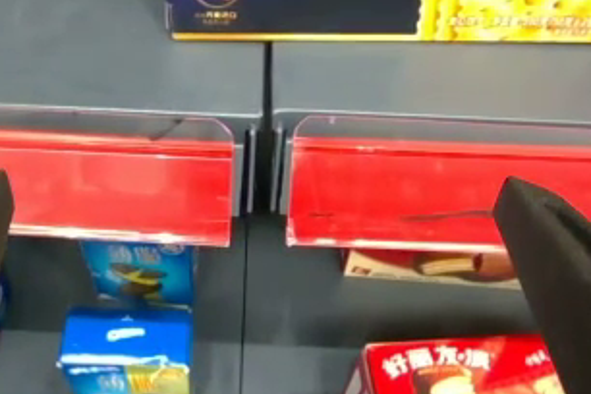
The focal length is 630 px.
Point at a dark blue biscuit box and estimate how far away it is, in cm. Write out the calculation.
Pixel: (124, 358)
Endpoints: (58, 365), (190, 365)
Apparent size = 190 − 58 = 132 px
Physical size ≈ 9.9 cm
Distance from the camera = focal length × physical size / apparent size = 630 × 9.9 / 132 = 47.2 cm
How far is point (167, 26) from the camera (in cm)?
24.7
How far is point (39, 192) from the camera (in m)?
0.231
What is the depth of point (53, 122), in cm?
22.5
